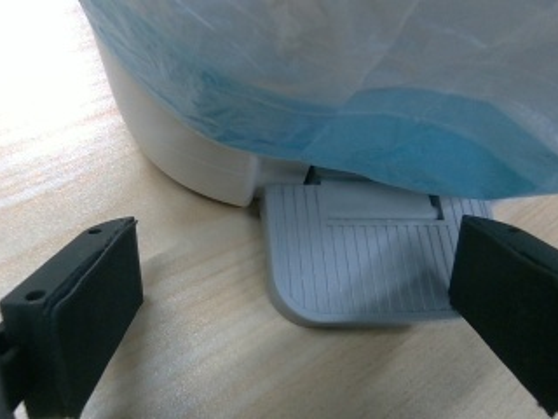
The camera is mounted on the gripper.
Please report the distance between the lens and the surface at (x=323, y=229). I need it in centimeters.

10.9 centimeters

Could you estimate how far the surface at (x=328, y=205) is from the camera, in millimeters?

112 millimeters

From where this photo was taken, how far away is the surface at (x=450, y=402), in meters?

0.102 meters

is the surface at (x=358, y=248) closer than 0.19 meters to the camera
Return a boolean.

true

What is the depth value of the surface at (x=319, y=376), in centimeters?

9.9 centimeters

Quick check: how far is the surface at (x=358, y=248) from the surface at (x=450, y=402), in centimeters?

4.7 centimeters

